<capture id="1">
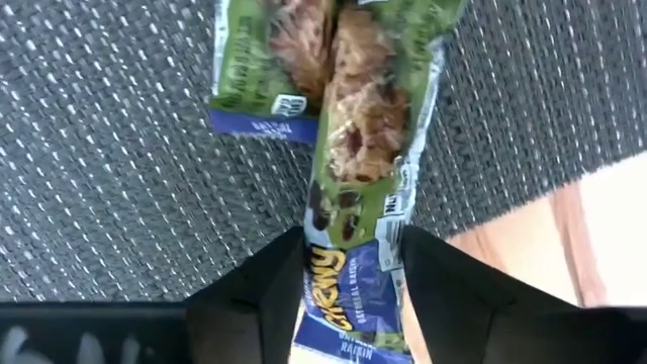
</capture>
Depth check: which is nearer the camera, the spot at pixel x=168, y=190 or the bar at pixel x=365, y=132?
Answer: bar at pixel x=365, y=132
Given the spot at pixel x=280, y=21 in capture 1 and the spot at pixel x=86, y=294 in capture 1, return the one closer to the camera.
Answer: spot at pixel x=280, y=21 in capture 1
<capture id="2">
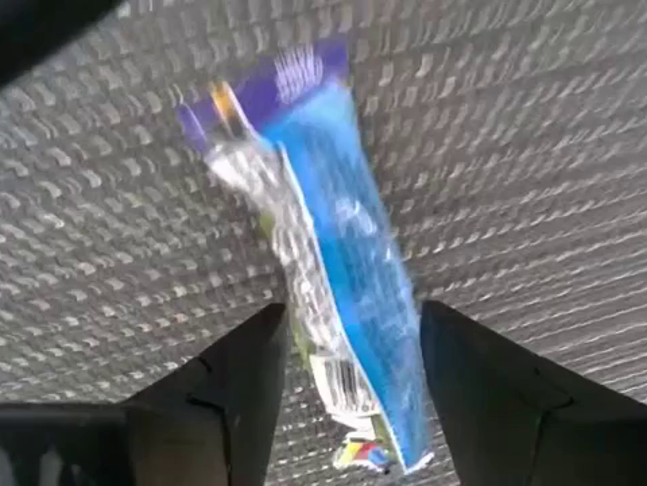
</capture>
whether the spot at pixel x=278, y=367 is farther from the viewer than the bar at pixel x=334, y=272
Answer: no
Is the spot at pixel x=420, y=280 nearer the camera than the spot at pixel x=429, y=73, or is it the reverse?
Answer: spot at pixel x=429, y=73
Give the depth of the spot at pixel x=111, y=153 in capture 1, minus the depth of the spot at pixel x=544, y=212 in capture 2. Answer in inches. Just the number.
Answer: -1.0
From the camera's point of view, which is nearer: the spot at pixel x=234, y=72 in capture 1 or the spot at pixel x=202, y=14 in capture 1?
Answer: spot at pixel x=234, y=72 in capture 1
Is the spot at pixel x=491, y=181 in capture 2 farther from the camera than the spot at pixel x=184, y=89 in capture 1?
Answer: yes
